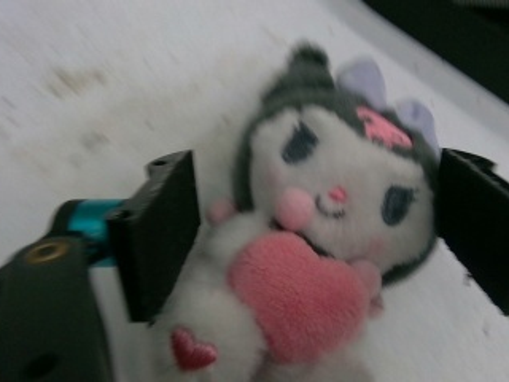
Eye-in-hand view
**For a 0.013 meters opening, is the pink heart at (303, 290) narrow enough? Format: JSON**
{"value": false}

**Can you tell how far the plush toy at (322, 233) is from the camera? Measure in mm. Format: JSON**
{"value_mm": 77}

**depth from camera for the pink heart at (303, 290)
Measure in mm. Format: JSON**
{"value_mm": 76}

